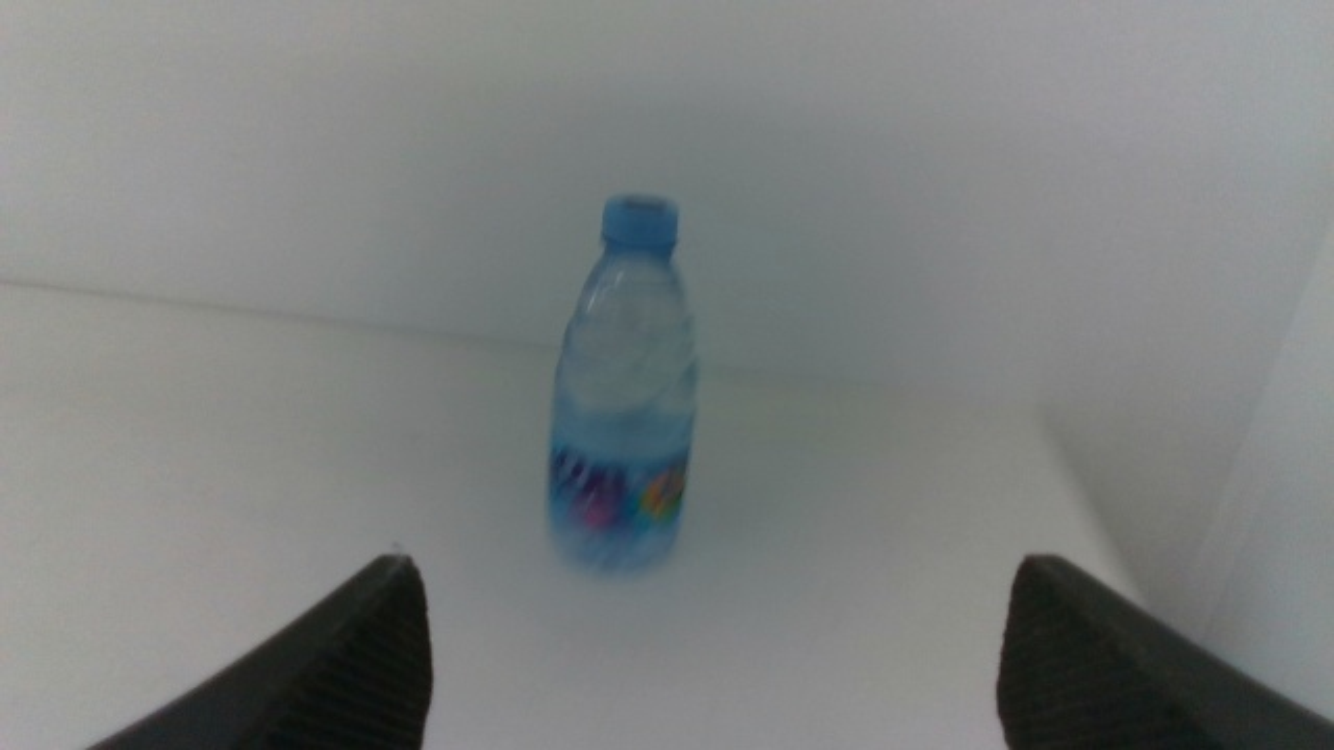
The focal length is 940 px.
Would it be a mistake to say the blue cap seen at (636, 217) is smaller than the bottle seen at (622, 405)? no
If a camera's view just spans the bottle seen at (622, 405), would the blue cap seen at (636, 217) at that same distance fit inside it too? yes
